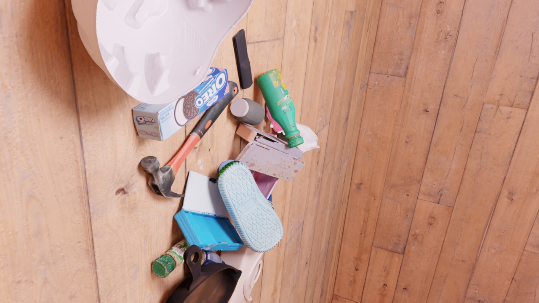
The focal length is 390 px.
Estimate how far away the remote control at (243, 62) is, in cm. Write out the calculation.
Edge pixels: (237, 31), (247, 88)
Real span parallel to the image plane ≈ 13.8 cm
Span in pixels = √((247 − 237)² + (88 − 31)²) = 58 px
Distance = focal length × real span ÷ span in pixels = 390 × 13.8 ÷ 58 = 92.8 cm
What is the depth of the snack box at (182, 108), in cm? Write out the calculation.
Edge pixels: (136, 130), (227, 83)
Real span parallel to the image plane ≈ 19.0 cm
Span in pixels = √((227 − 136)² + (130 − 83)²) = 102 px
Distance = focal length × real span ÷ span in pixels = 390 × 19.0 ÷ 102 = 72.6 cm
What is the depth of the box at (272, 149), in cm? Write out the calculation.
Edge pixels: (236, 133), (303, 162)
Real span parallel to the image plane ≈ 19.6 cm
Span in pixels = √((303 − 236)² + (162 − 133)²) = 73 px
Distance = focal length × real span ÷ span in pixels = 390 × 19.6 ÷ 73 = 104.7 cm
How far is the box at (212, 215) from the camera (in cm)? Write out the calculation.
Edge pixels: (190, 170), (225, 250)
Real span parallel to the image plane ≈ 20.7 cm
Span in pixels = √((225 − 190)² + (250 − 170)²) = 87 px
Distance = focal length × real span ÷ span in pixels = 390 × 20.7 ÷ 87 = 92.8 cm
